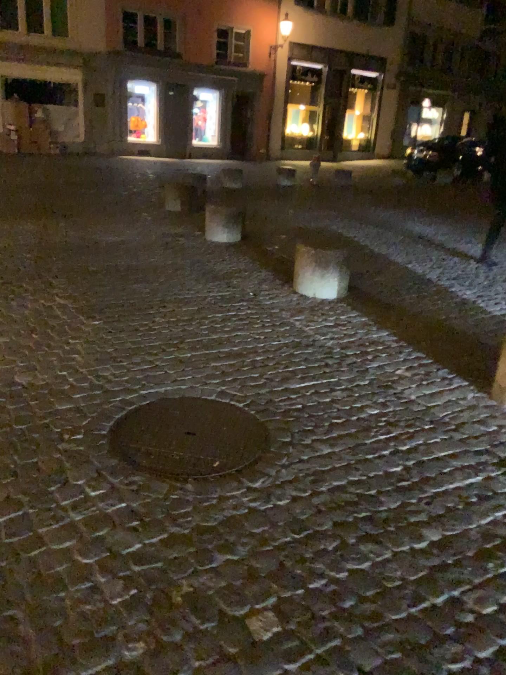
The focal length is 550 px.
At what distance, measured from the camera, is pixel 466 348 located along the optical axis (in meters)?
3.80

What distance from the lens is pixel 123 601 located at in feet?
5.42

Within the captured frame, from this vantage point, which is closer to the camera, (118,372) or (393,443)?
(393,443)

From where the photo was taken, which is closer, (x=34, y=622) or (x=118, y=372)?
(x=34, y=622)

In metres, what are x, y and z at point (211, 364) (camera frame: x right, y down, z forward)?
(-0.25, 0.20, 3.31)

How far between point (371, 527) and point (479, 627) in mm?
482

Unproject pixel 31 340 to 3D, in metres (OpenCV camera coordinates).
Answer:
(-1.38, 0.06, 3.45)

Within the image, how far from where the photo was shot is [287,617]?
1631mm

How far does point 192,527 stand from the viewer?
1972mm

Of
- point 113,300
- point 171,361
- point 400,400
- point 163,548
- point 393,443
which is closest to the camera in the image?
point 163,548

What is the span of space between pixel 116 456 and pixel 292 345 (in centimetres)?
165

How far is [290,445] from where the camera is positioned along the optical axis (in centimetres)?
253

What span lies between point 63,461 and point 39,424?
337 mm

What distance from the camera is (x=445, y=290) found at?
4969 mm

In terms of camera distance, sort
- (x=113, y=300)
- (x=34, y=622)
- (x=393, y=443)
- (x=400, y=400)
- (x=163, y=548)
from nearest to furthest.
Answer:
(x=34, y=622) → (x=163, y=548) → (x=393, y=443) → (x=400, y=400) → (x=113, y=300)

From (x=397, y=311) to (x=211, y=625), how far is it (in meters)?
3.33

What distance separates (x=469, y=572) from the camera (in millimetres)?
1872

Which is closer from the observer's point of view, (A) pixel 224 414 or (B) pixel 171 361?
(A) pixel 224 414

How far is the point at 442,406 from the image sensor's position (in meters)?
3.03

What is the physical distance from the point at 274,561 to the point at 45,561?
0.75 m

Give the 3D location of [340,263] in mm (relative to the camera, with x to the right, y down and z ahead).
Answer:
(774, -584, 4863)

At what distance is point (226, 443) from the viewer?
2504 millimetres

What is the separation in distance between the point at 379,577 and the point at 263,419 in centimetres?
105
